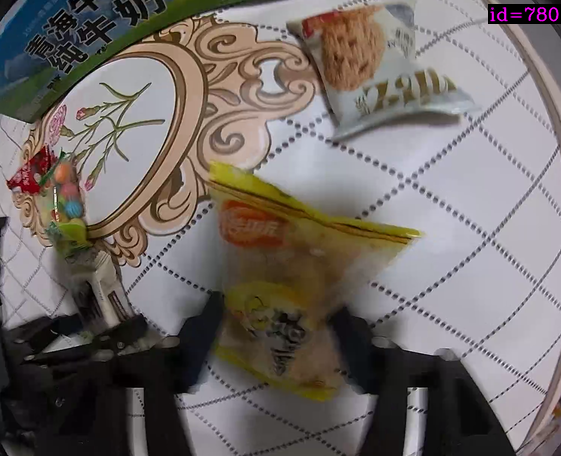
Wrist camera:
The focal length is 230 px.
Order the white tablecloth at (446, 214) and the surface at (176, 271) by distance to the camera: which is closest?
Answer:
white tablecloth at (446, 214)
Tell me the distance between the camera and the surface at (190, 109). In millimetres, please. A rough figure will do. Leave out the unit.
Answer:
108
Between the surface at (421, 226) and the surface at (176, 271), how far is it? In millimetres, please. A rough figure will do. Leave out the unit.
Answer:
132
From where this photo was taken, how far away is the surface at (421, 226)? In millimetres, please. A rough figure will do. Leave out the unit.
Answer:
98
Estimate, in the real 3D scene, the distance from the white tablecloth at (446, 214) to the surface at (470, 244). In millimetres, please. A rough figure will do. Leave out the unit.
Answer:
23
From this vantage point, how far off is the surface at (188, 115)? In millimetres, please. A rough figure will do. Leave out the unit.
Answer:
108
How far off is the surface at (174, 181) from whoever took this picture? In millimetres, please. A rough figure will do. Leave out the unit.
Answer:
115
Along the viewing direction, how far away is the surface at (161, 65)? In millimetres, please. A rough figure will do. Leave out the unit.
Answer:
107
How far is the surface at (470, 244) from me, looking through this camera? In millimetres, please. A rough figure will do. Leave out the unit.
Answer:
91
